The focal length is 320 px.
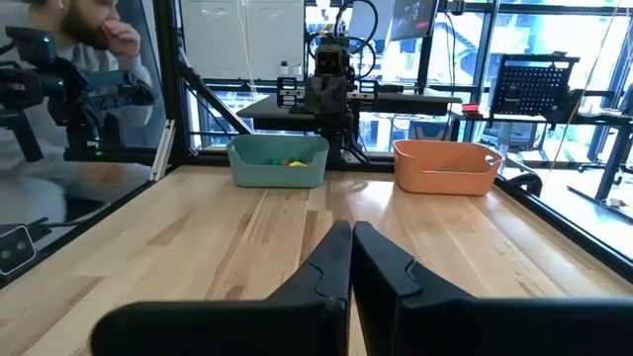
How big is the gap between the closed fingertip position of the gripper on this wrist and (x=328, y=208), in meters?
0.459

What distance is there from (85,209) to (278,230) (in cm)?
37.3

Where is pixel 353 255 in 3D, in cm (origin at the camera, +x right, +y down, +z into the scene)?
(0.8, 2.0, 8.5)

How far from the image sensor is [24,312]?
0.314 meters

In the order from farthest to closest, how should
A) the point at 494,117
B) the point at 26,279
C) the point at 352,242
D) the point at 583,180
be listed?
1. the point at 583,180
2. the point at 494,117
3. the point at 26,279
4. the point at 352,242

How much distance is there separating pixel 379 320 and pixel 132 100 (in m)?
0.856

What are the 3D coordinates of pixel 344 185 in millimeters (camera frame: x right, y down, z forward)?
(46, 14, 678)

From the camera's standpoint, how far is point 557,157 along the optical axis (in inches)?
124.10

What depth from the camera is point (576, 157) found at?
3450 millimetres

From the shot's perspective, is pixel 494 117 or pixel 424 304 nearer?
pixel 424 304

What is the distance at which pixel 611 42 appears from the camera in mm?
3299

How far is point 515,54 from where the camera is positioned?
2069mm

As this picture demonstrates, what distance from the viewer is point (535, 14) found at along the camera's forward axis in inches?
130.29

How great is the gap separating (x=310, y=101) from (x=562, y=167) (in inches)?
153.34

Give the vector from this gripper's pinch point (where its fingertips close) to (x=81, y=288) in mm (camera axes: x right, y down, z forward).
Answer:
(-274, 101, 239)

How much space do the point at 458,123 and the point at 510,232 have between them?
221.2 cm

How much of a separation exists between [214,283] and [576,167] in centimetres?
421.6

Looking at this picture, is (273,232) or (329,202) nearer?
(273,232)

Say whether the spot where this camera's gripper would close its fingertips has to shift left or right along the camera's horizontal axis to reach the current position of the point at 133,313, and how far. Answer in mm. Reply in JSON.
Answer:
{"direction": "left", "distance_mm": 32}

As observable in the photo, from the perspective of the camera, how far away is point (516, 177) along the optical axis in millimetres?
655

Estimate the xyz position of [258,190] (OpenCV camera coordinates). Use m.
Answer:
(-0.126, 0.023, 0.631)

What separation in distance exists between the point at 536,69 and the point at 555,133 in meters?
1.544

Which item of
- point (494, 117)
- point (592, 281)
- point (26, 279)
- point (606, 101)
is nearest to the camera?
point (26, 279)

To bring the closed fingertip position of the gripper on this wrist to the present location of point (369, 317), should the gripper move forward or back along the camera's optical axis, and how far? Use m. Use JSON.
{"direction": "back", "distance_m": 0.030}

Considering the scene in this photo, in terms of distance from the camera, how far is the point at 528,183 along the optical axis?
65.3 centimetres

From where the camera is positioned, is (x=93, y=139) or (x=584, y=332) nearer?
(x=584, y=332)

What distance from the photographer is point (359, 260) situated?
0.085 m
